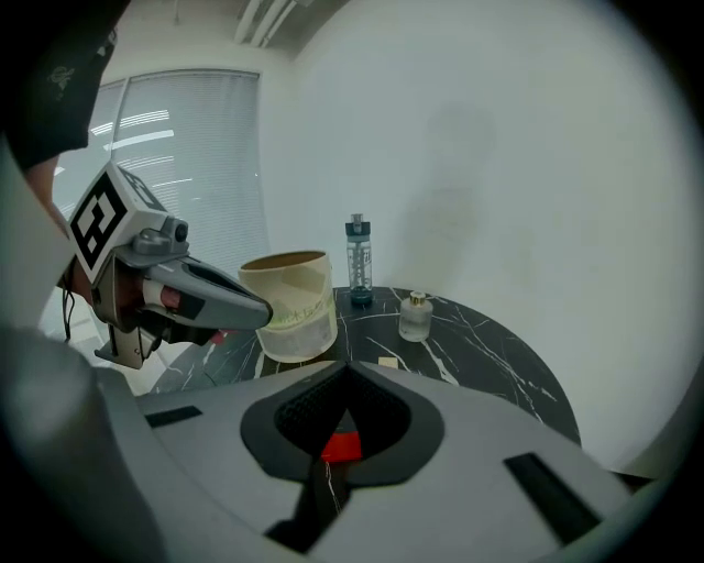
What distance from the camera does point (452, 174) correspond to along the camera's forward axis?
43.6cm

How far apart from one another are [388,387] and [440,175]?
0.62 metres

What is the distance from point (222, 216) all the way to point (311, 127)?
0.80m

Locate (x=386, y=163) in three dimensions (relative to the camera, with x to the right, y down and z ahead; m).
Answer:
(0.136, -0.455, 0.570)

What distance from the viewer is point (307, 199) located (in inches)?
33.90

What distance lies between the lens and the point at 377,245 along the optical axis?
2.312ft

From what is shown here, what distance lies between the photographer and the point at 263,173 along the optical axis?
1022 mm

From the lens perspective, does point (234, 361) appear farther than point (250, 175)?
No

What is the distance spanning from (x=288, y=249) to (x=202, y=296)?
3.520 feet

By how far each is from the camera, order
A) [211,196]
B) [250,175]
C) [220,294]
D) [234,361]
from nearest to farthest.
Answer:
[220,294] < [234,361] < [211,196] < [250,175]

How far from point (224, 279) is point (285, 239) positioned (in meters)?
1.03

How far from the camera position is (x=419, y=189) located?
0.53 meters

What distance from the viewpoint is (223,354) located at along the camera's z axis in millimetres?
295

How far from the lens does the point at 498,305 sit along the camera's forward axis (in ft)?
1.41

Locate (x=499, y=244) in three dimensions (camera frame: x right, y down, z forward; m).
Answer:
(0.441, -0.102, 0.394)

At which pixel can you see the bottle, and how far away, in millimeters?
[359, 255], 453 millimeters

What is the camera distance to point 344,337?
359 mm

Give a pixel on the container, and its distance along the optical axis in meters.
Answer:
(288, 302), 0.246 meters

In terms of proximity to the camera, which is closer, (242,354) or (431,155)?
(242,354)
